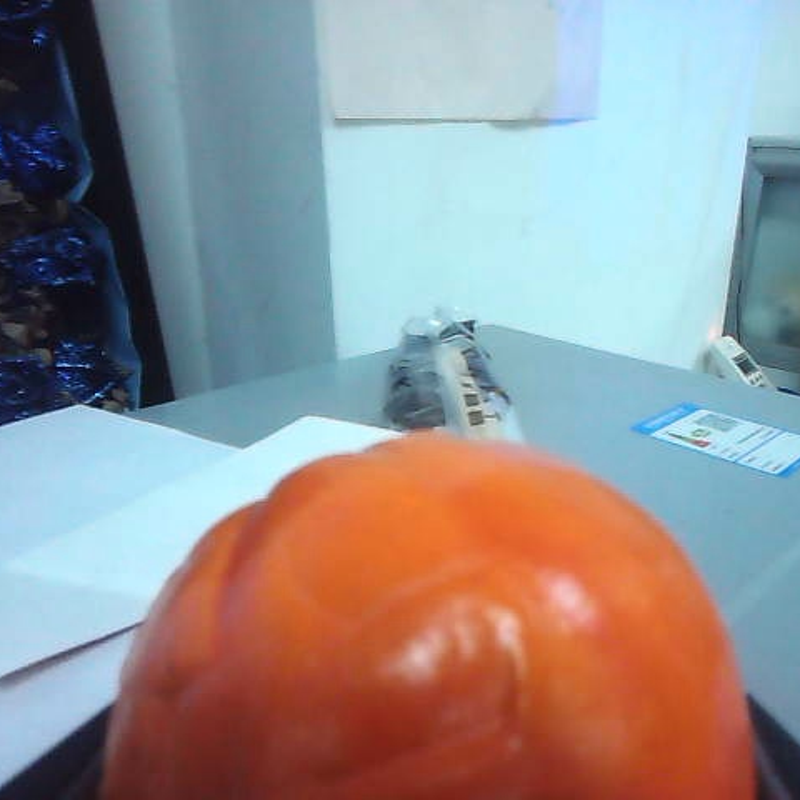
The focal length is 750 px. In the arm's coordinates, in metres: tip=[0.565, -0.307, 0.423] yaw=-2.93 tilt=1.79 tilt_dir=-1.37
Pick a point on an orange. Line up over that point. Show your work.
Orange: at (429, 625)
Spot straight below the gripper: (435, 705)
Gap right in the picture ≈ 0.004 m
Gap up in the picture ≈ -0.024 m (as if seen from straight overhead; perspective puts the point's pixel above the landing spot)
Picture right, in the arm's axes = (cos(yaw), sin(yaw)) = (cos(-2.93), sin(-2.93)) = (-0.978, -0.210)
Picture up, in the arm's axes = (-sin(yaw), cos(yaw)) = (0.210, -0.978)
Move = gap right × picture right + gap up × picture up = 0.004 × (-0.978, -0.210) + (-0.024) × (0.210, -0.978) = (-0.009, 0.023) m
Target = tip + move = (0.565, -0.307) + (-0.009, 0.023) = (0.556, -0.284) m
Distance to move = √((-0.009)² + 0.023²) = 0.025 m
Lined up before the move (within 0.02 m)? 0.025 ≥ 0.02, so no
